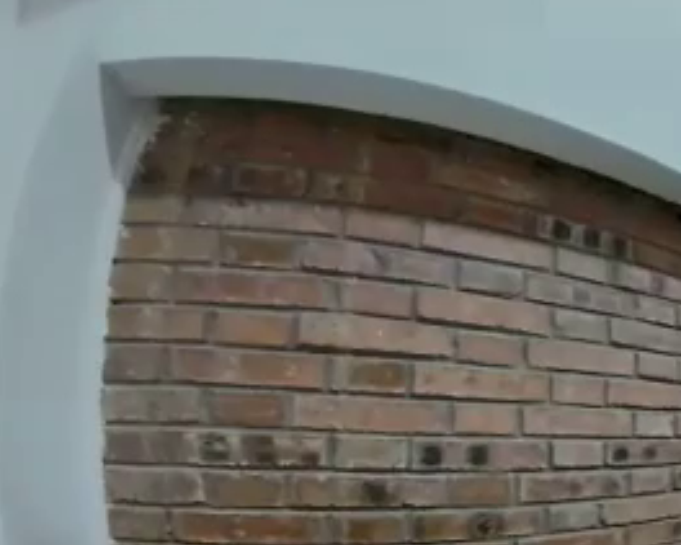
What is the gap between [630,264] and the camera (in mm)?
636

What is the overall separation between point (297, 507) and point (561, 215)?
677 mm

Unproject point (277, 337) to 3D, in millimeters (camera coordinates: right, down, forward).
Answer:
(-96, 93, 612)

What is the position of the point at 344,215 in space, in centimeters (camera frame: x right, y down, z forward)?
(0.5, -9.0, 66.6)

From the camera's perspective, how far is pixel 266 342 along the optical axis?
0.610 meters

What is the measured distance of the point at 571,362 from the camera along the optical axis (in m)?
0.582

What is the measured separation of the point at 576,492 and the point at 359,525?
386mm

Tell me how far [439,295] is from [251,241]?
30.5cm

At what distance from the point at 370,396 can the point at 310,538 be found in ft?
0.780

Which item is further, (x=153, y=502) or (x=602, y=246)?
(x=602, y=246)

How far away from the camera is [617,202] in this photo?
26.52 inches

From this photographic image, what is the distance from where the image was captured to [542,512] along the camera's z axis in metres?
0.505

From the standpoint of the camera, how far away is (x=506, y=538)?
1.630 ft

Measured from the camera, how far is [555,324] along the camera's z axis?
60.4 centimetres

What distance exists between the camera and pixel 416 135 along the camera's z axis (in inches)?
27.86

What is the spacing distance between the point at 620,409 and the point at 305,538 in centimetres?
60.0

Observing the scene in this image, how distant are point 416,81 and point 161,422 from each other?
60.3 cm

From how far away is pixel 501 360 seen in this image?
1.932ft

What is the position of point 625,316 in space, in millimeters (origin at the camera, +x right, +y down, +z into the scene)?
(525, 55, 605)

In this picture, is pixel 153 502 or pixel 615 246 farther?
pixel 615 246
